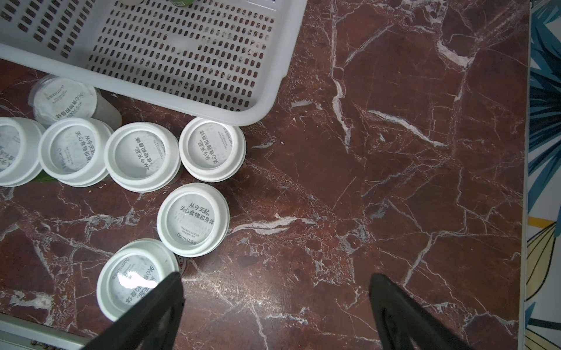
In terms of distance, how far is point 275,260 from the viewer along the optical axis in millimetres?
271

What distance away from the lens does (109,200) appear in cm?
27.5

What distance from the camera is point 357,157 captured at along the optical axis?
11.74 inches

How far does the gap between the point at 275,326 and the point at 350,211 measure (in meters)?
0.175

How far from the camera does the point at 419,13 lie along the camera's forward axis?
13.48 inches

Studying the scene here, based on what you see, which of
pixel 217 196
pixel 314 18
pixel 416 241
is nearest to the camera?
pixel 217 196

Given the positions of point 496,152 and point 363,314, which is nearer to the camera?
point 363,314

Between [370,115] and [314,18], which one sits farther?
[314,18]

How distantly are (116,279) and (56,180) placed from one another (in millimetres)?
191

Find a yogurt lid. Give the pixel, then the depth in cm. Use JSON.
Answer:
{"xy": [136, 279], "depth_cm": 19.9}

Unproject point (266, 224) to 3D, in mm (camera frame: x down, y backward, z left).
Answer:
(70, -278, 13)

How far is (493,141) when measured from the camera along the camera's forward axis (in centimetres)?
31.0

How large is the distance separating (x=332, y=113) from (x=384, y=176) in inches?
4.72

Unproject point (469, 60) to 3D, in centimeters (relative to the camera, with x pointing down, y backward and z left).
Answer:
(-17.6, -33.1, -32.8)

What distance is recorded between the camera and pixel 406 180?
11.62 inches

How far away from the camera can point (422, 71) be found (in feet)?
1.066

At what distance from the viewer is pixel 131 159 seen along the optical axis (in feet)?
0.713

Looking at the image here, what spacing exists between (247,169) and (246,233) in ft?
0.279
